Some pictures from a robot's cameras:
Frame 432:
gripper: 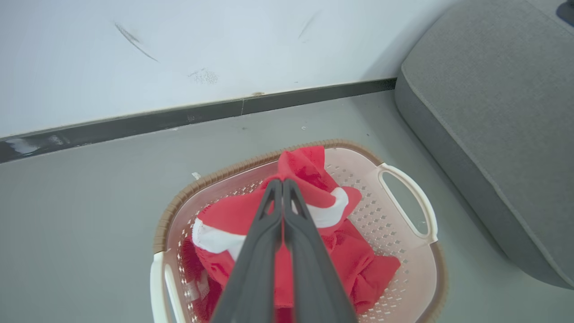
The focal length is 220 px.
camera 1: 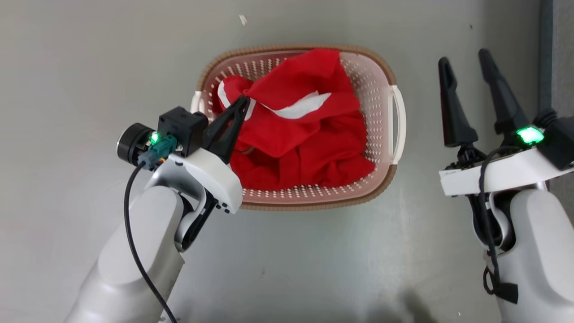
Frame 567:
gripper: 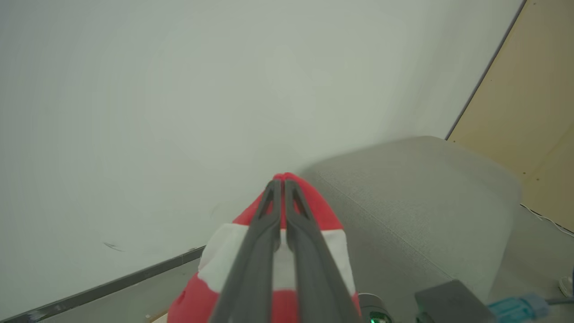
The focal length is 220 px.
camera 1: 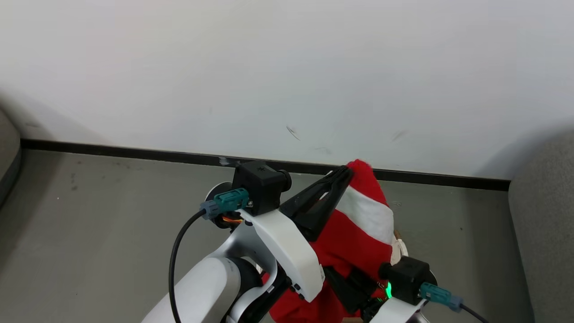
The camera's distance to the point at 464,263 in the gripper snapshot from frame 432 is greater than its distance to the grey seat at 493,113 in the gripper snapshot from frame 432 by 7 cm.
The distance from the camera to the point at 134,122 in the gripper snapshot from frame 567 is 41 cm.
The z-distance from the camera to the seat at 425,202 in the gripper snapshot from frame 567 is 61 cm.
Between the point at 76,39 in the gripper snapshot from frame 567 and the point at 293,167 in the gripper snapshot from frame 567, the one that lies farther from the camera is the point at 293,167 in the gripper snapshot from frame 567.
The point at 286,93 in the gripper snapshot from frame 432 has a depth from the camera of 49 cm.
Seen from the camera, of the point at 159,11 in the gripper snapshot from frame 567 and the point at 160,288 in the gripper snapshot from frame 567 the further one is the point at 160,288 in the gripper snapshot from frame 567.
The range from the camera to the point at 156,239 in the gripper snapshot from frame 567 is 59 cm.
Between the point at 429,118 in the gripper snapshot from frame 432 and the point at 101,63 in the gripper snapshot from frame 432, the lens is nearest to the point at 101,63 in the gripper snapshot from frame 432.
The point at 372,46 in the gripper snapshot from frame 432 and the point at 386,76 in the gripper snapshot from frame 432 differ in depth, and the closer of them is the point at 372,46 in the gripper snapshot from frame 432.
